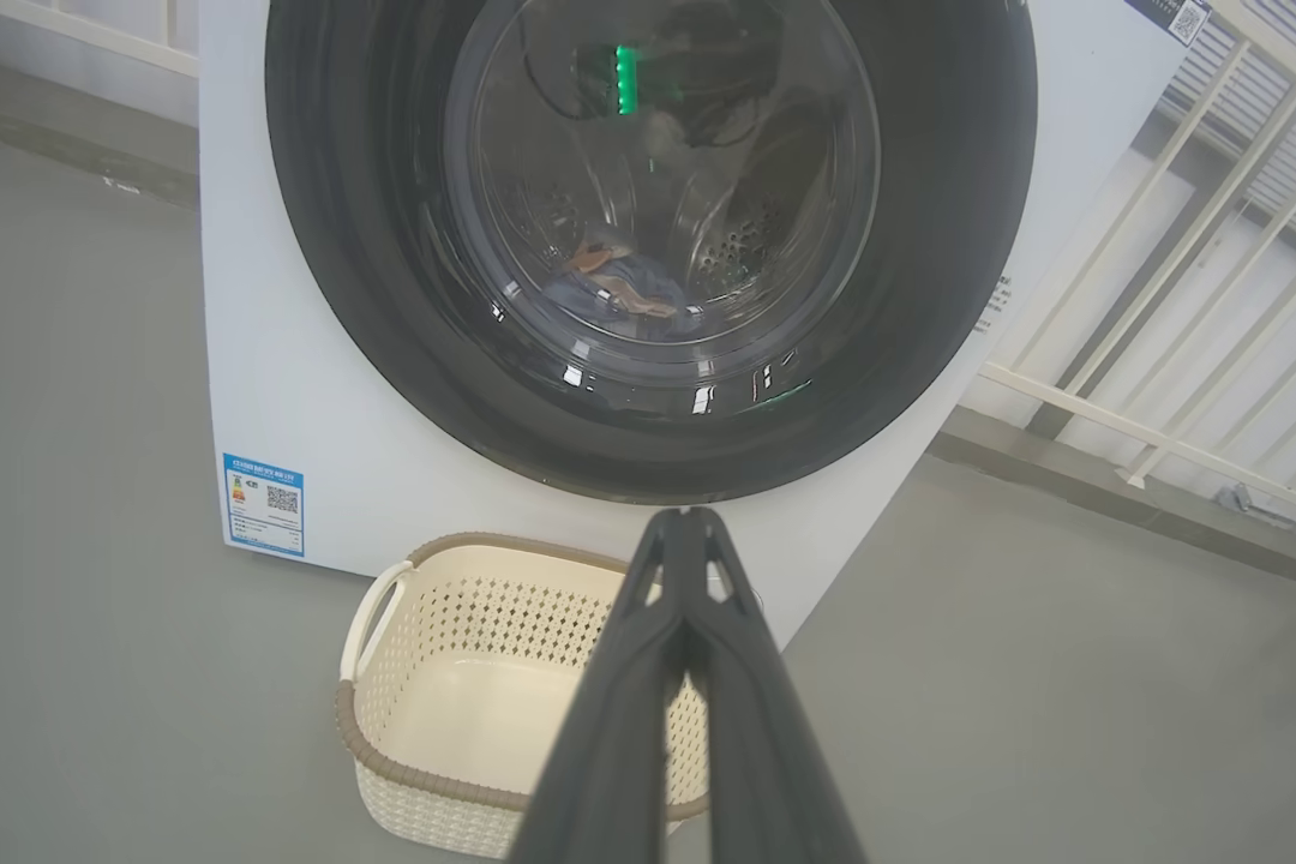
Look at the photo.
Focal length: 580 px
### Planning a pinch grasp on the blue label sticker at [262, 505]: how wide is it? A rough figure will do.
Close to 7 centimetres.

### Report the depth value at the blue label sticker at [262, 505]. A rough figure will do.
The camera is 50 centimetres from the blue label sticker at [262, 505].

